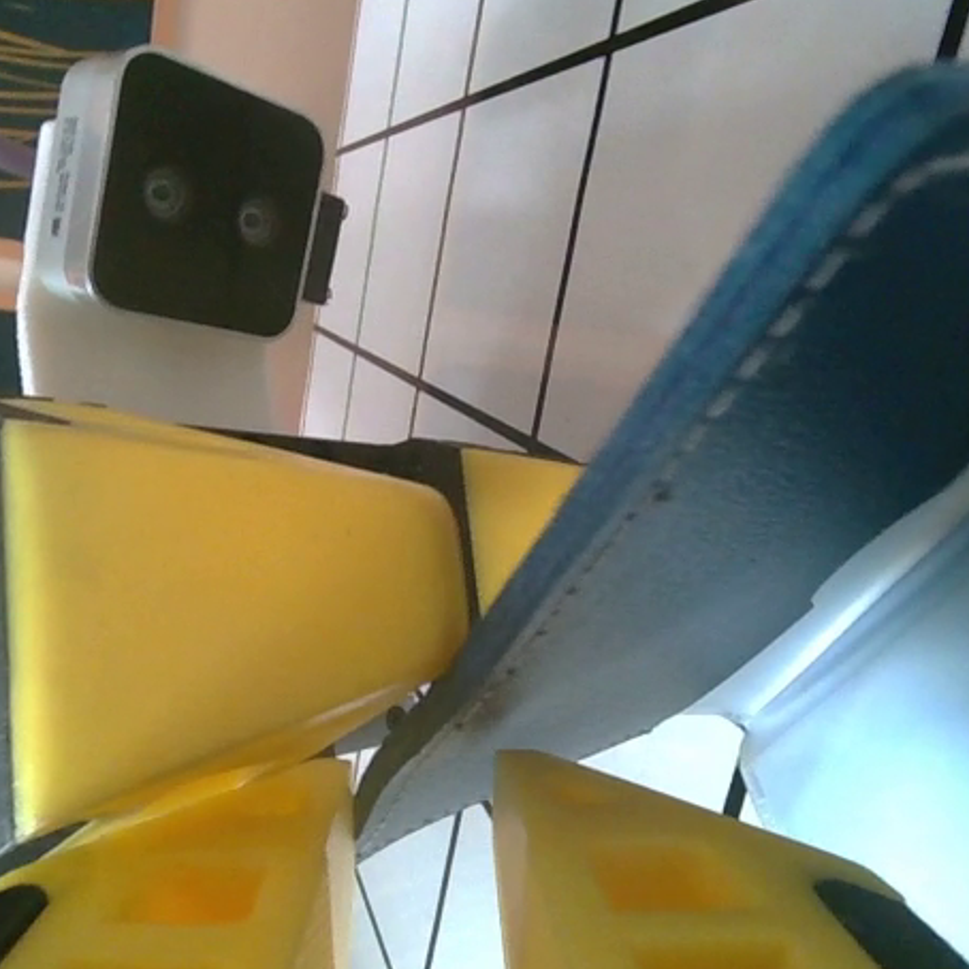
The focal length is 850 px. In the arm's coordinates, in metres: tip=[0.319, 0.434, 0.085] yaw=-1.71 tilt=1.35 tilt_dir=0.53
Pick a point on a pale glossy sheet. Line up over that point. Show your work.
Pale glossy sheet: at (920, 692)
Where the gripper would land: (425, 796)
Error right in the image ≈ 0.007 m
Error up in the image ≈ 0.013 m
Image right, in the arm's axes = (cos(yaw), sin(yaw)) = (cos(-1.71), sin(-1.71)) = (-0.139, -0.990)
Image up, in the arm's axes = (-sin(yaw), cos(yaw)) = (0.990, -0.139)
Move = error right × image right + error up × image up = 0.007 × (-0.139, -0.990) + 0.013 × (0.990, -0.139) = (0.012, -0.009) m
Goal = tip + move = (0.319, 0.434) + (0.012, -0.009) = (0.331, 0.425) m
Length of the move = √(0.012² + (-0.009)²) = 0.015 m
Lined up before the move (within 0.02 m)? 0.015 < 0.02, so yes
